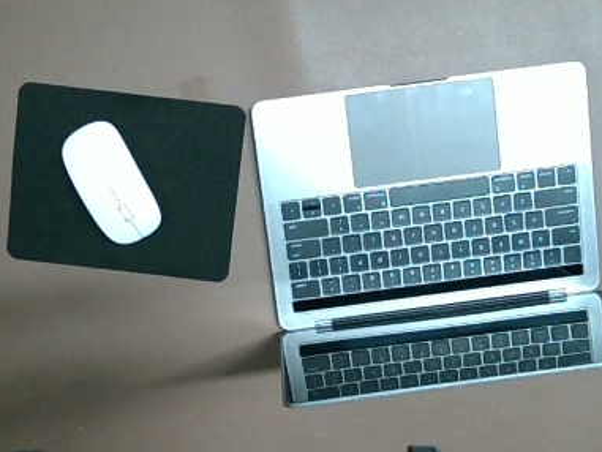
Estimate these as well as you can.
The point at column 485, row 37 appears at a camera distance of 56 cm.
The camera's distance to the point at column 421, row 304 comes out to 58 cm.
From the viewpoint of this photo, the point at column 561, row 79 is 56 cm away.
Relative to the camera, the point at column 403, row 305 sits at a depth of 58 cm.
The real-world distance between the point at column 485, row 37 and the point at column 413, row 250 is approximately 20 cm.
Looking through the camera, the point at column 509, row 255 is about 58 cm away.
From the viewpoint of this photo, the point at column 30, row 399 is 57 cm away.
